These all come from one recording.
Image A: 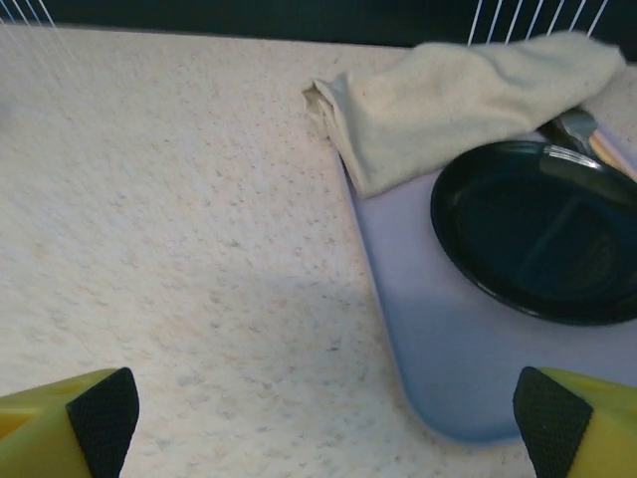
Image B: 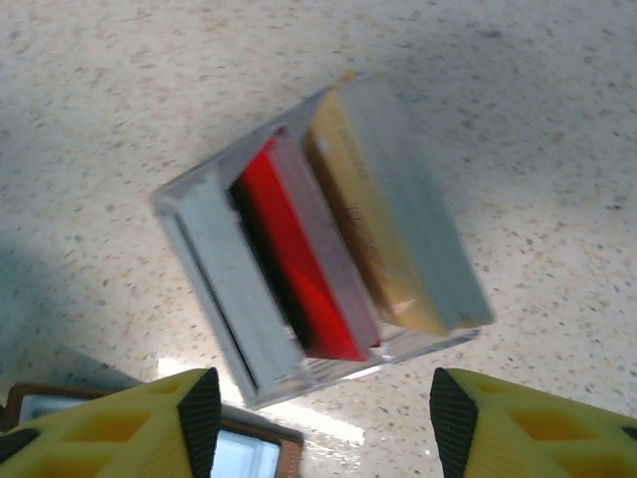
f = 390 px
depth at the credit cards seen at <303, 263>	15.0 centimetres
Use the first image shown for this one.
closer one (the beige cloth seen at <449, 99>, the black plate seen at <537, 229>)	the black plate
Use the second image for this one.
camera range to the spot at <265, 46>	20.0 centimetres
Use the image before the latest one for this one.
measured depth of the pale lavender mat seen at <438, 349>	22.1 centimetres
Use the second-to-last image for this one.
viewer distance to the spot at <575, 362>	21.3 centimetres
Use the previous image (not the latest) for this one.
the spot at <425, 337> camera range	22.5 centimetres
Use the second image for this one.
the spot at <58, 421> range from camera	6.6 centimetres
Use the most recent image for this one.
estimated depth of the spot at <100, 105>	21.3 centimetres
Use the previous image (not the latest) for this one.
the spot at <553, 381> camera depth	7.9 centimetres
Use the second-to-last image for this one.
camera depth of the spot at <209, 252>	27.1 centimetres
